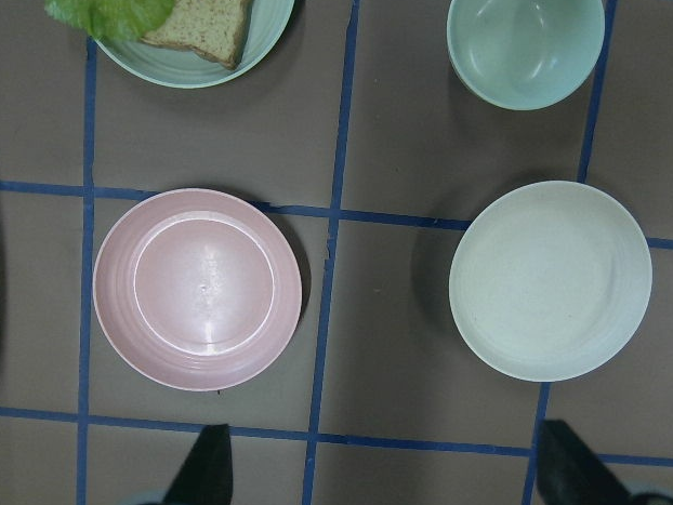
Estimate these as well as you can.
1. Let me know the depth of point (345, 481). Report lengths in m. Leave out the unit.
0.550
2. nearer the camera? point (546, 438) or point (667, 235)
point (546, 438)
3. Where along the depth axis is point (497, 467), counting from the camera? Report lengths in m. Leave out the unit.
0.548
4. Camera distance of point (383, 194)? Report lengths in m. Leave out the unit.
0.503
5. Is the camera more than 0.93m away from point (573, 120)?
no
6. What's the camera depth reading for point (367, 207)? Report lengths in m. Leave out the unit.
0.505
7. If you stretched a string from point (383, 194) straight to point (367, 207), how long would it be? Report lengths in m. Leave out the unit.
0.021
